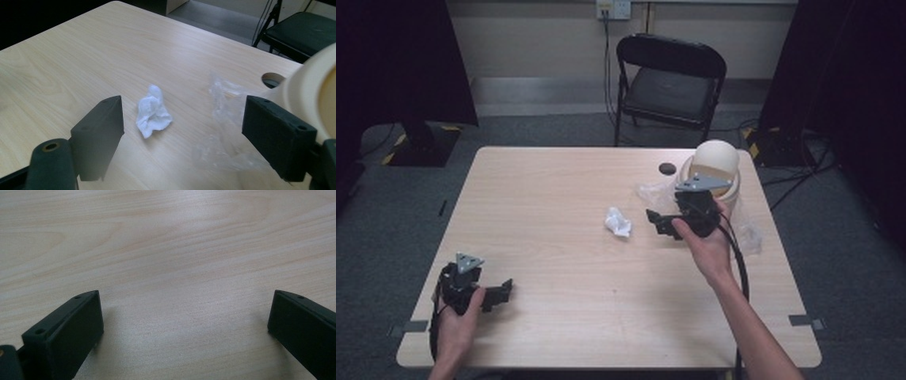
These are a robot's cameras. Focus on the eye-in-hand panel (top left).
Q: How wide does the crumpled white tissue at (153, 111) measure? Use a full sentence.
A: The span of the crumpled white tissue at (153, 111) from edge to edge is 4.7 cm.
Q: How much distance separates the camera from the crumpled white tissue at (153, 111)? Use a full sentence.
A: From where the picture was taken, the crumpled white tissue at (153, 111) is about 26.8 cm away.
